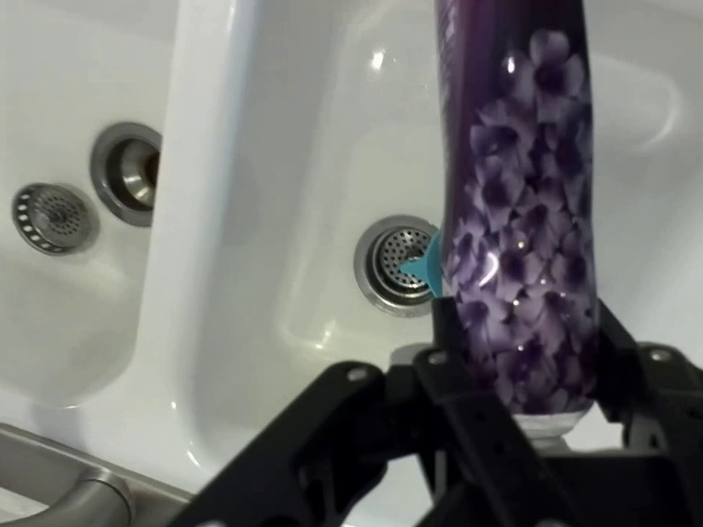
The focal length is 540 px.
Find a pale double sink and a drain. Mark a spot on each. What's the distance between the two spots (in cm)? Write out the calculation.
Pale double sink: pixel (313, 183), depth ≈ 54.9 cm
Drain: pixel (123, 175), depth ≈ 59.3 cm
Difference in the image plane ≈ 21.9 cm
Depth difference = 59.3 - 54.9 = 4.4 cm
Straight-line distance = √(difference in the image plane² + depth difference²) = √(21.9² + 4.4²) = 22.3 cm
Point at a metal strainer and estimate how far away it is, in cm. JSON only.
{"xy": [55, 220], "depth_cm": 59.4}
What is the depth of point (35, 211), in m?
0.59
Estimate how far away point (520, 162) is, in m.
0.14
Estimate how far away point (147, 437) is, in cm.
44.2
